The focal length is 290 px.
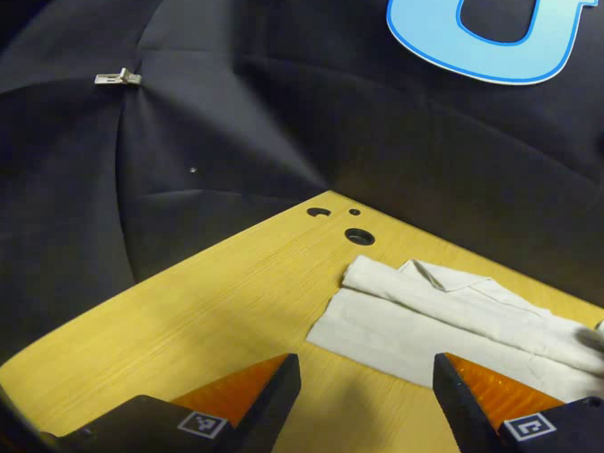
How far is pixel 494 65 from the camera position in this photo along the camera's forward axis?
0.27 meters

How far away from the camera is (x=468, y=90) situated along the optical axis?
32.1 cm

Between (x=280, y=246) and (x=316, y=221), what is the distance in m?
0.11

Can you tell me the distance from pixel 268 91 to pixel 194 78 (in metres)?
0.17

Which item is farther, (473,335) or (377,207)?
(377,207)

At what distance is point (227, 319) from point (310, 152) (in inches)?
15.79

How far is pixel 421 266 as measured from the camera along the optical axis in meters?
0.40

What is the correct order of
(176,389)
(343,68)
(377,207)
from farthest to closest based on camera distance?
(377,207), (343,68), (176,389)

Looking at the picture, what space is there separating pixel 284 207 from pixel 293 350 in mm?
421

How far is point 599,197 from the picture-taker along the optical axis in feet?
0.87

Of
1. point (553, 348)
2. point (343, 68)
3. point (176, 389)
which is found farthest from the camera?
point (343, 68)

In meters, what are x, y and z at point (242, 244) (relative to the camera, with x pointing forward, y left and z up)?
(0.396, 0.084, -0.028)

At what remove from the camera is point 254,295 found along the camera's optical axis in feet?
1.02

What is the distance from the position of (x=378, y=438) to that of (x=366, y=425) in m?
0.02

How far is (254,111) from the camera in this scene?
1.740 ft

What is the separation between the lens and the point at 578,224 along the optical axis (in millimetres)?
310

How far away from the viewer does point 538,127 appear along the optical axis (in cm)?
28.5

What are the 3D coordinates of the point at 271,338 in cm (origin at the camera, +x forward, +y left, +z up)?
(25.9, 3.4, -12.2)

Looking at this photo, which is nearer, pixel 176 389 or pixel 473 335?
pixel 176 389

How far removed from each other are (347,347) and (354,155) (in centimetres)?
37.9

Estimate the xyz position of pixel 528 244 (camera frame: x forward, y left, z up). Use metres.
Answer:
(0.390, -0.394, -0.036)

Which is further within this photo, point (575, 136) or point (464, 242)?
point (464, 242)

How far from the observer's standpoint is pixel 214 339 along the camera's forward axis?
0.24 metres
